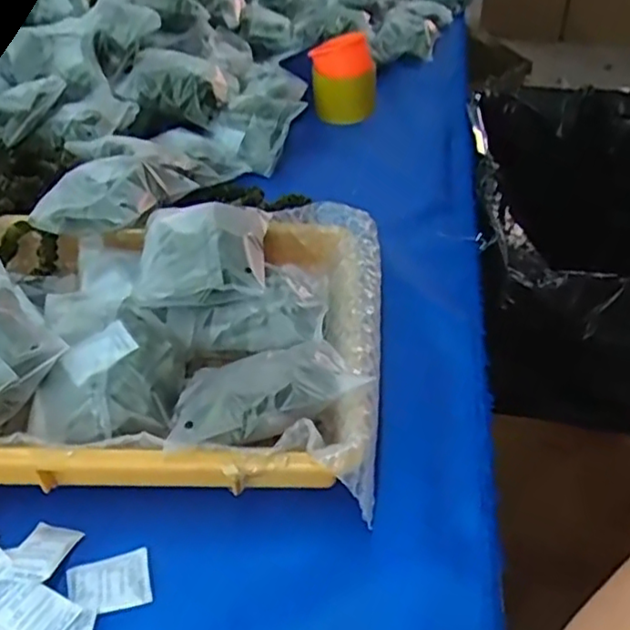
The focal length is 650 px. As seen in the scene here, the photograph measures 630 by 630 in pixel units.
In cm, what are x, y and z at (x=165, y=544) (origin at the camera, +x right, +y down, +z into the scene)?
(-9.0, 13.8, 39.0)

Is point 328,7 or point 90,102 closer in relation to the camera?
point 90,102

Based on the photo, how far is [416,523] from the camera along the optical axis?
39.5 centimetres

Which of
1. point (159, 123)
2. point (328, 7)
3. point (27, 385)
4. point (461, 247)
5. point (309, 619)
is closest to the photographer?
point (309, 619)

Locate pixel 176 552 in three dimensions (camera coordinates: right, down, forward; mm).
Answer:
(-83, 141, 386)

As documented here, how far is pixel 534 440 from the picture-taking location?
642 mm

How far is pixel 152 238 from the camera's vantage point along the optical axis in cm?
48.8

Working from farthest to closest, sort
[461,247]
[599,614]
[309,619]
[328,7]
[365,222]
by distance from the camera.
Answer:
1. [328,7]
2. [461,247]
3. [365,222]
4. [309,619]
5. [599,614]

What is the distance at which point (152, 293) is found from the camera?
0.463m

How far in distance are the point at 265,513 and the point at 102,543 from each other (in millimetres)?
101

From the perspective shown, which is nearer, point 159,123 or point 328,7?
point 159,123

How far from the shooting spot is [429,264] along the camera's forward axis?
0.616 m

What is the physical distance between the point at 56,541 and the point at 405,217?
17.61 inches

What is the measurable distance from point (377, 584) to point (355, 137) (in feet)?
1.968

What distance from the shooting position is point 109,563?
1.251 feet

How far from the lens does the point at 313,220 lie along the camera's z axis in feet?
1.873

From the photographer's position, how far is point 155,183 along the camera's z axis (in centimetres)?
56.1

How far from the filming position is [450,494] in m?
0.408

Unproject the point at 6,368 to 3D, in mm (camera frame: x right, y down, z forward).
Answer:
(-185, 32, 390)

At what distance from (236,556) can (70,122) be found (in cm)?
50.4

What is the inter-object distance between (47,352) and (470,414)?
0.283 meters

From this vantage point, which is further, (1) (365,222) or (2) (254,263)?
(1) (365,222)

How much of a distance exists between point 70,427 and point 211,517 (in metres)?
0.109
